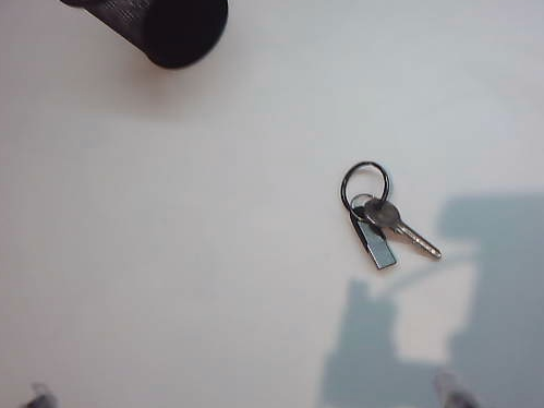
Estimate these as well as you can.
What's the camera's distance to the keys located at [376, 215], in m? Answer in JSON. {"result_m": 0.305}
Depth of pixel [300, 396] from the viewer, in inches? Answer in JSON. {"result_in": 12.1}
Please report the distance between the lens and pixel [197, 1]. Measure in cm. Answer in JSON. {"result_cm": 37.3}
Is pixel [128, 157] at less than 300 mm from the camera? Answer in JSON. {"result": false}
